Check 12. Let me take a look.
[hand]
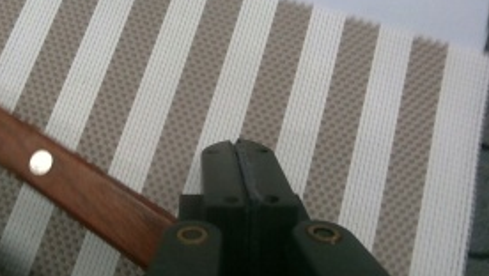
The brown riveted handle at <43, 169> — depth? Roughly 7.9 centimetres.
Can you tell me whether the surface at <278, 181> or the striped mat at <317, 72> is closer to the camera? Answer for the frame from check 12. The surface at <278, 181> is the nearer one.
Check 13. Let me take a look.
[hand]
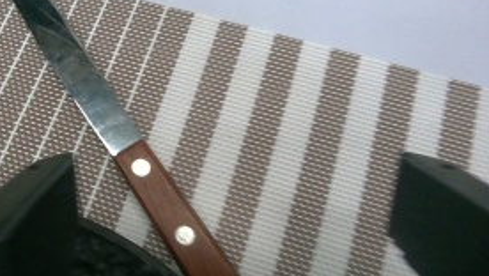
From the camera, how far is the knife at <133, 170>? It's about 12.8 centimetres away.
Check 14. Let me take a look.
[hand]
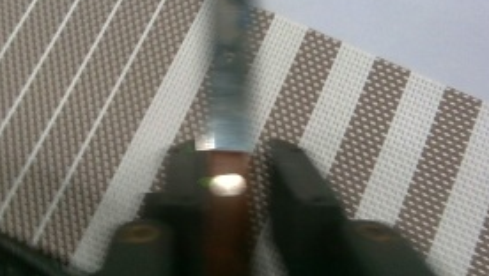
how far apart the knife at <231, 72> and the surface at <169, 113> 2.3 centimetres or so.
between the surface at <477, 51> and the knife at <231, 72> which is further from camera The surface at <477, 51>, I'd say.
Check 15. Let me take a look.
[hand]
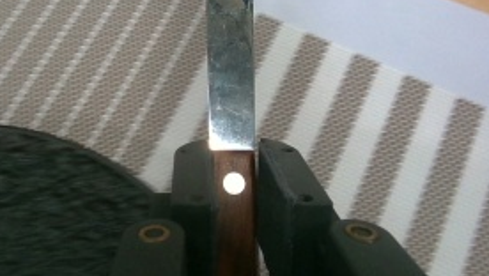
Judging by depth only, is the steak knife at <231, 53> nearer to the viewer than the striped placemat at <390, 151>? yep
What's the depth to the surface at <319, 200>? Close to 7.9 centimetres.
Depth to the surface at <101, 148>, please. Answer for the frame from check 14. It's 11.0 centimetres away.
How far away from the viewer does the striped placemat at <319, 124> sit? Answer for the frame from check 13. Roughly 14.7 centimetres from the viewpoint.
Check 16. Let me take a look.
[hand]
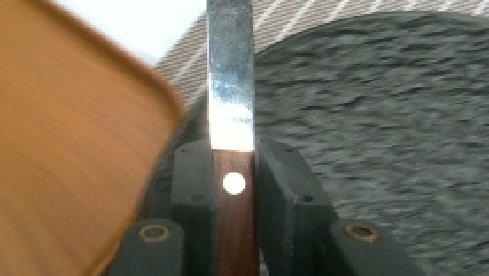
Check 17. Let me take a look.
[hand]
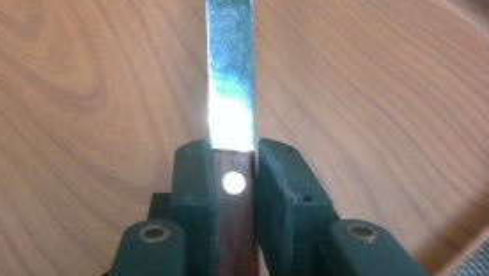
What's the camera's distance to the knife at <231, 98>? Roughly 9.7 centimetres from the viewpoint.
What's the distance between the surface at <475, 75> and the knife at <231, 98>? Close to 10.8 centimetres.
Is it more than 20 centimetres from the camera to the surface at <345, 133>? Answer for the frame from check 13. nope
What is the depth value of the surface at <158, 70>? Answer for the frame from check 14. The surface at <158, 70> sits about 11.8 centimetres away.
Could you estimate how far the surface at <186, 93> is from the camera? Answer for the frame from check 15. I'd say 16.2 centimetres.
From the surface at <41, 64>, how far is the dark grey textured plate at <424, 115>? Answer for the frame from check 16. Straight line: 16.8 centimetres.
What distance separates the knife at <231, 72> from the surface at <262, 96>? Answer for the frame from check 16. approx 5.4 centimetres
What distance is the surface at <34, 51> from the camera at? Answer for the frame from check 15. Approximately 16.1 centimetres.
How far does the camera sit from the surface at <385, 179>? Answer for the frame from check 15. The camera is 15.8 centimetres from the surface at <385, 179>.
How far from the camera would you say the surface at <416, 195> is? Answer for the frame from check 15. About 15.7 centimetres from the camera.
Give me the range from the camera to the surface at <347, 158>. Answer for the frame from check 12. Depth: 11.9 centimetres.
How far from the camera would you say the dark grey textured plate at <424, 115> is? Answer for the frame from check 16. The depth is 15.7 centimetres.
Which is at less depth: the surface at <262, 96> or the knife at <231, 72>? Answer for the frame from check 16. That's the knife at <231, 72>.
